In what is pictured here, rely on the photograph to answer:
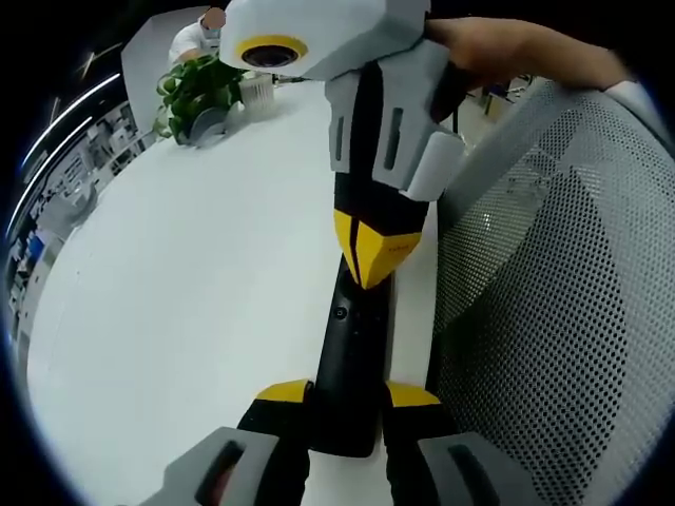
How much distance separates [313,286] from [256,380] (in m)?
0.079

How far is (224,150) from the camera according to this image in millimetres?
336

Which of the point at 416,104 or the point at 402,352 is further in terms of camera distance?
the point at 402,352

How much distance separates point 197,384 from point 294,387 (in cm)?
9.0

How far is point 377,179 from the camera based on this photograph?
0.304ft

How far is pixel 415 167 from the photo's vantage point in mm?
75

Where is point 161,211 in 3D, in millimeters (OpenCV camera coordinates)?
(-280, -88, 236)

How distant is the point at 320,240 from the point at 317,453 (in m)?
0.161

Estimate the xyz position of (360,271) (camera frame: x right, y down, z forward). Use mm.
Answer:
(6, 1, 132)

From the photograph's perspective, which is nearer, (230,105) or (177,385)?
(177,385)

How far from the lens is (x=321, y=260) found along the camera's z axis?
176mm

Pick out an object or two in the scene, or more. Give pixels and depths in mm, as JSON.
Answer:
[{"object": "black remote", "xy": [350, 348], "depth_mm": 128}, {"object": "white table", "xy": [190, 274], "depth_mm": 171}]

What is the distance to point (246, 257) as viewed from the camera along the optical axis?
18.0 centimetres

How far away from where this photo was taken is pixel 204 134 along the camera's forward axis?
0.357 meters

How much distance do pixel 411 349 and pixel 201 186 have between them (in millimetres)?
339

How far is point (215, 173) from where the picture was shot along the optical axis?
0.280 metres

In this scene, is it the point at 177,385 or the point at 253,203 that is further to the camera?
the point at 253,203

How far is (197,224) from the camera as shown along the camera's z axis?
21.1 centimetres
